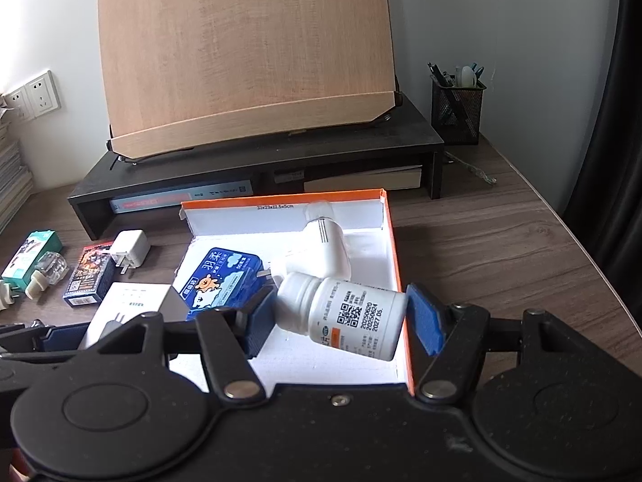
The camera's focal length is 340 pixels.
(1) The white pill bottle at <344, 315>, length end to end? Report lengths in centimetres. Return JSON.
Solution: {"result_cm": 5.0}
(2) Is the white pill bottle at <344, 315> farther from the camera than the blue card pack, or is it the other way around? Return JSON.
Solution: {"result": "blue card pack"}
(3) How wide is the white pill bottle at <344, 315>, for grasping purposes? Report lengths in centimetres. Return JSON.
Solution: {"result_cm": 2.7}
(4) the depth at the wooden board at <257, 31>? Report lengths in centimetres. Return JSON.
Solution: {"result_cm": 35.7}
